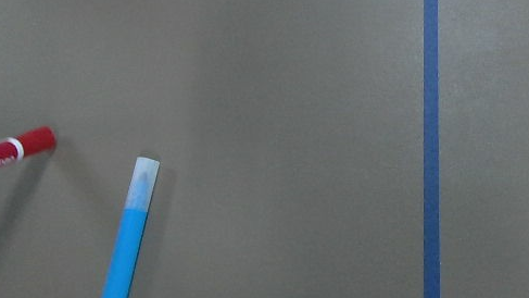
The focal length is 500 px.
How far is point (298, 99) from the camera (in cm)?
35.5
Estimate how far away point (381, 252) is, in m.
0.32
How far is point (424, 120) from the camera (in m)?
0.34
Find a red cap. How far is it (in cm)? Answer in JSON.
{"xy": [36, 140], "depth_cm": 34.9}
